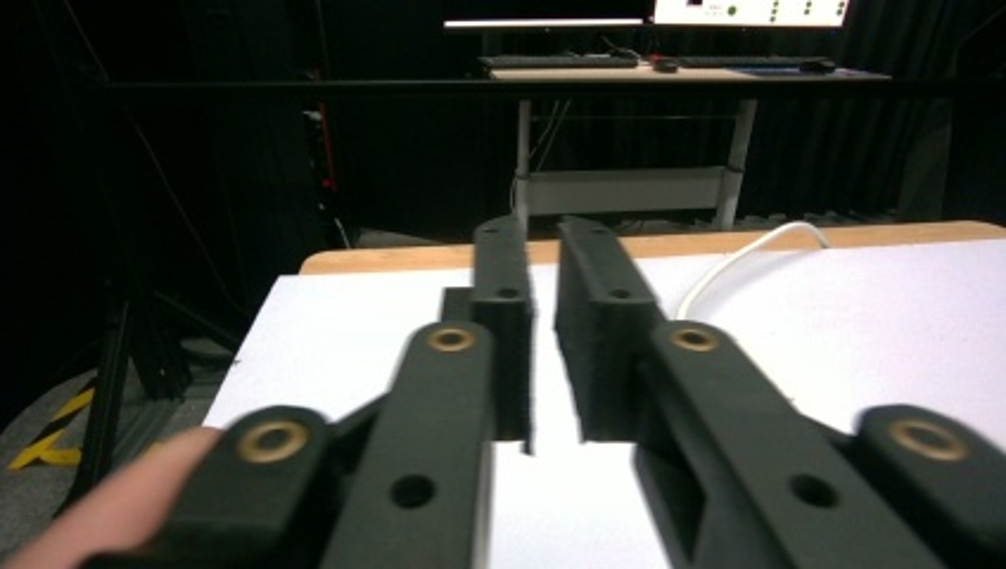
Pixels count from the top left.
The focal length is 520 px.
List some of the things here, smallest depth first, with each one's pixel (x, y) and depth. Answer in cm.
1. computer desk: [914, 314]; 39.3 cm
2. black computer mouse: [667, 65]; 138.2 cm
3. black computer mouse: [815, 65]; 141.1 cm
4. black keyboard: [501, 60]; 147.7 cm
5. black keyboard: [715, 60]; 155.5 cm
6. computer desk: [537, 193]; 193.1 cm

